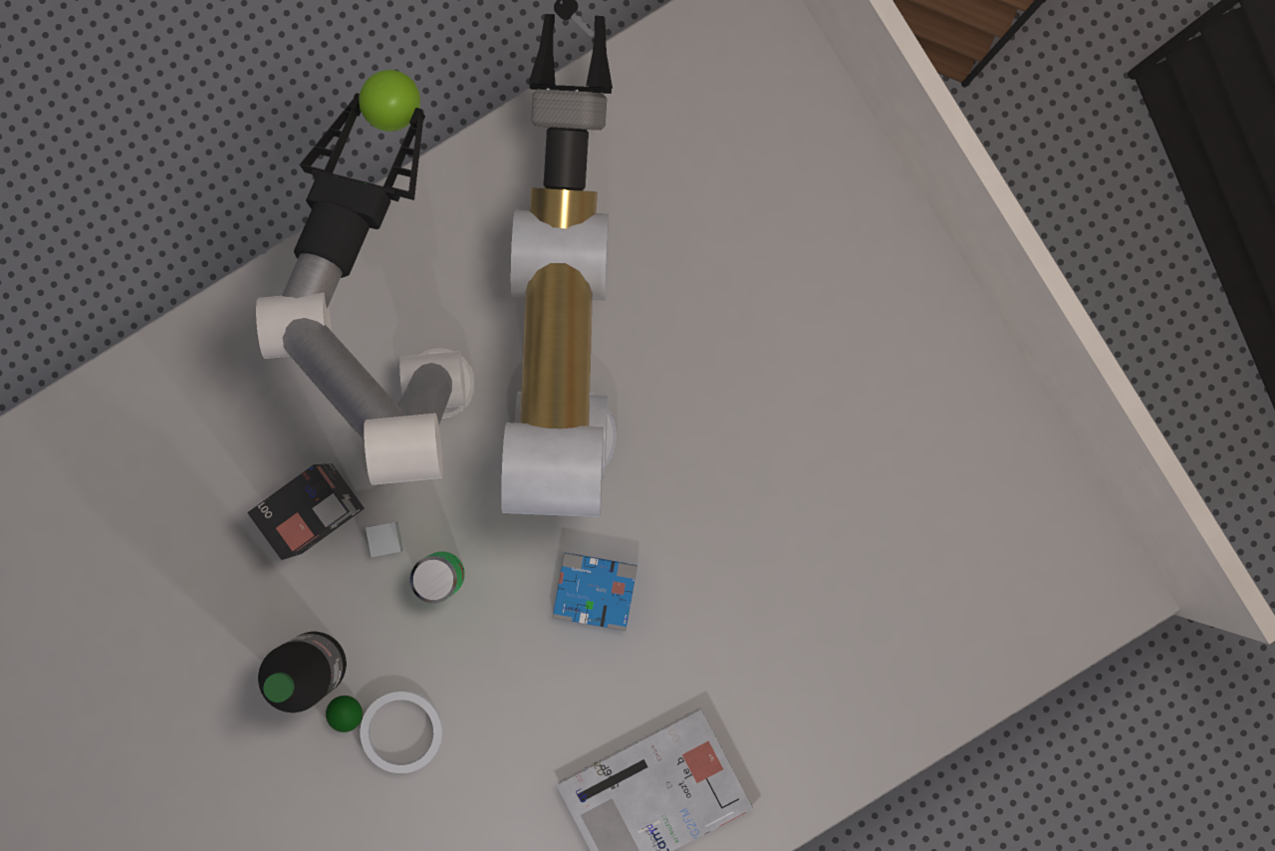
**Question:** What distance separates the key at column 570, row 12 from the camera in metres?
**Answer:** I'd estimate 2.71 m.

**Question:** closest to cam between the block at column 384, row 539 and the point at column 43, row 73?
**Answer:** the block at column 384, row 539

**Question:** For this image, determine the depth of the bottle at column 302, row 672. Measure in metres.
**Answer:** I'd say 2.76 m.

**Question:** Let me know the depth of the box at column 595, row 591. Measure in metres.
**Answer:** Looks like 2.96 m.

